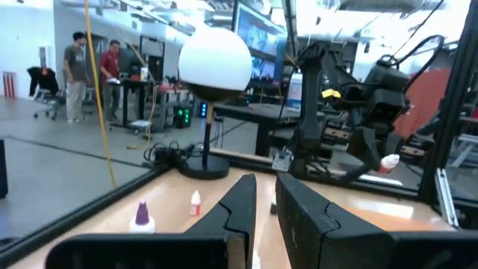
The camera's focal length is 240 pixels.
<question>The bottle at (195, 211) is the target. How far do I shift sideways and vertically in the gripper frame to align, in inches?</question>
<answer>The gripper should go 4.0 inches left and 9.7 inches down.</answer>
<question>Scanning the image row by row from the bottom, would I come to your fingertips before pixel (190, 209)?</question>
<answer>No.</answer>
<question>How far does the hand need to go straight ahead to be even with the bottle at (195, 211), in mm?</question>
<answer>About 301 millimeters along the axis.</answer>
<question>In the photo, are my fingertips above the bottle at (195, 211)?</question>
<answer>Yes.</answer>
